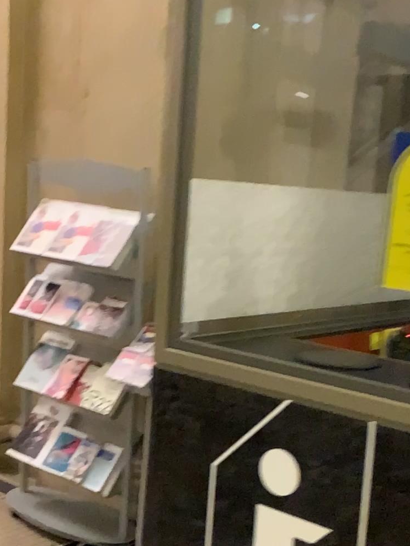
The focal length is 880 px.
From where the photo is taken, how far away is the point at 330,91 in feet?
12.7

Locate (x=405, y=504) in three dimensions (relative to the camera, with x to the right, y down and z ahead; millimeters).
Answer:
(554, 640, 2387)

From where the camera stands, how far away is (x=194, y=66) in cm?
292

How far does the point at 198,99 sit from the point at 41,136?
1060mm

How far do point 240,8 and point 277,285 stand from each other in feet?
3.93

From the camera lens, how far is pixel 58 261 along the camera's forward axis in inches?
146

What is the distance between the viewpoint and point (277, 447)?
2.67 meters

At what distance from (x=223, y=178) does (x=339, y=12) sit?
850 millimetres

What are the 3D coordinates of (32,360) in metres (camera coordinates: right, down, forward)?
(-0.76, 0.39, 3.89)

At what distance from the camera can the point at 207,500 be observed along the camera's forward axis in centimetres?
285

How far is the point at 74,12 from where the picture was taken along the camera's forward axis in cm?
421

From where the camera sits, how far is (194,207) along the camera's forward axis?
305cm

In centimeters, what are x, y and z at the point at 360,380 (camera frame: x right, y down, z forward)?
(46, 32, 257)

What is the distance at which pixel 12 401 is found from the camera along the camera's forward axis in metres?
4.48

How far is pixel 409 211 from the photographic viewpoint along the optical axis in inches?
93.4
